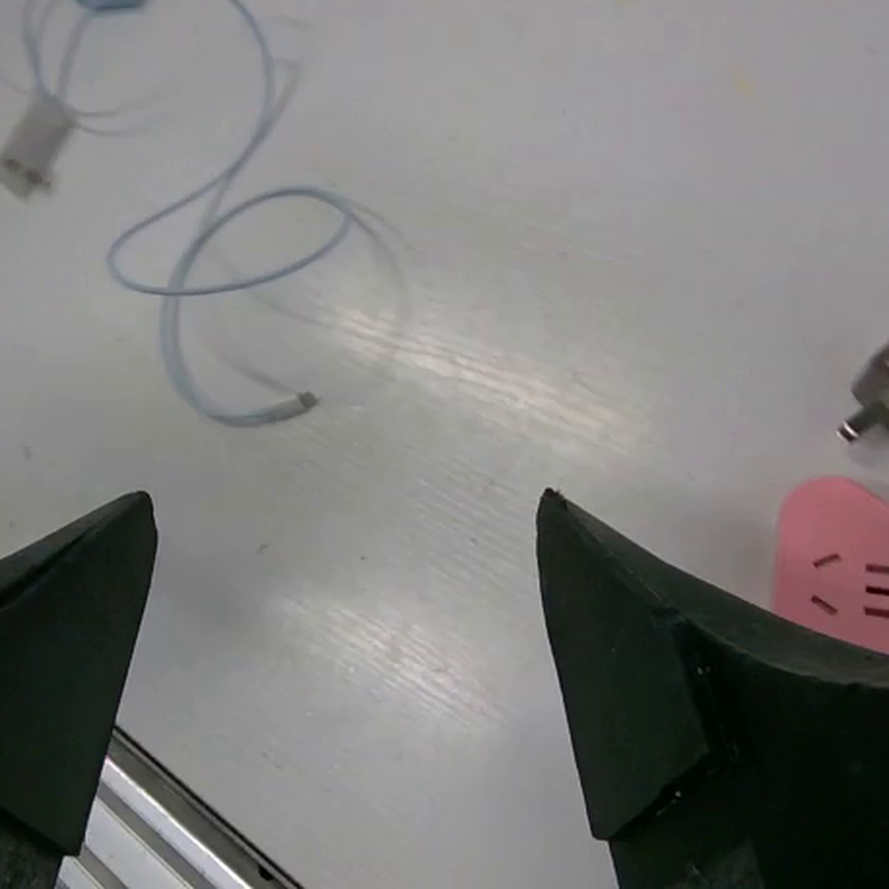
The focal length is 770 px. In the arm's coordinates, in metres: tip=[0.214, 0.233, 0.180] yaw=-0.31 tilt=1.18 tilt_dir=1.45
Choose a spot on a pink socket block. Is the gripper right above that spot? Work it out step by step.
Pink socket block: pixel (868, 579)
Where the gripper would land: (545, 571)
Offset right in the image ≈ 0.103 m
Offset up in the image ≈ -0.008 m
Image right, in the arm's axes = (cos(yaw), sin(yaw)) = (cos(-0.31), sin(-0.31)) = (0.952, -0.305)
Image up, in the arm's axes = (-sin(yaw), cos(yaw)) = (0.305, 0.952)
Move = offset right * image right + offset up * image up = 0.103 * (0.952, -0.305) + (-0.008) * (0.305, 0.952) = (0.096, -0.039) m
Goal = tip + move = (0.214, 0.233) + (0.096, -0.039) = (0.310, 0.194) m
Distance to move = sqrt(0.096^2 + (-0.039)^2) = 0.104 m
Lined up (within 0.02 m)? 0.104 >= 0.02, so no
